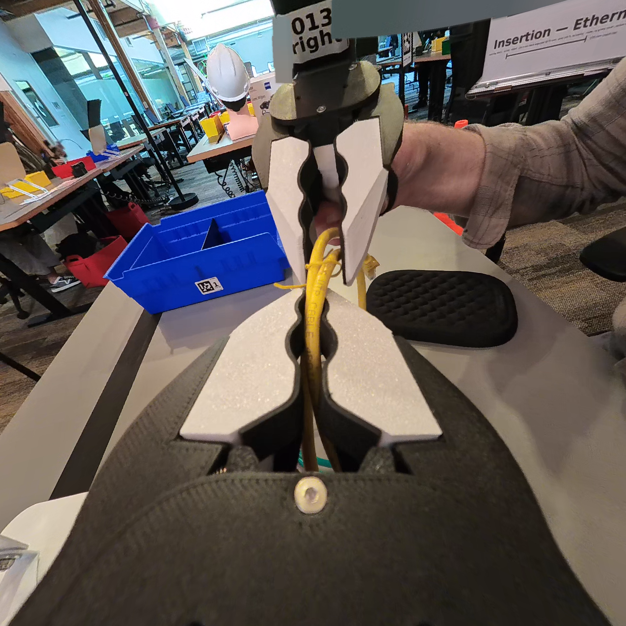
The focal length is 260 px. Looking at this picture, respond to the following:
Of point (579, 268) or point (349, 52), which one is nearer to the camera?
point (349, 52)

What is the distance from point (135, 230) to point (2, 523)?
3378 millimetres

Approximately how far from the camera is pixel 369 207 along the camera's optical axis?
13.2 cm

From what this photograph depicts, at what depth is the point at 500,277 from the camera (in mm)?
379

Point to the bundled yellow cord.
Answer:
(313, 338)

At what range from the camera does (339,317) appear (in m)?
0.104

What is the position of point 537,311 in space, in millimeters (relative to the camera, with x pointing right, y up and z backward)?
(279, 2, -326)

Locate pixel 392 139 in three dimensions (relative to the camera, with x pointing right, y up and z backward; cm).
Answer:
(4.3, 9.4, -14.2)

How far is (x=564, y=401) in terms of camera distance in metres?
0.250

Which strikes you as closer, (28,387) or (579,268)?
(579,268)

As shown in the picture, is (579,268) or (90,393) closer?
(90,393)

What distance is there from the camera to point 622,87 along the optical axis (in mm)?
238

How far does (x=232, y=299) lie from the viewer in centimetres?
48.3

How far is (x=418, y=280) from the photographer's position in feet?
1.255

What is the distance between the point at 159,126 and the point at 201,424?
6096 mm

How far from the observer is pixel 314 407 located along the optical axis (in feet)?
0.341

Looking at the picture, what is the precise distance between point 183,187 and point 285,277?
4707mm

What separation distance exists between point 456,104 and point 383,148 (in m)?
2.849
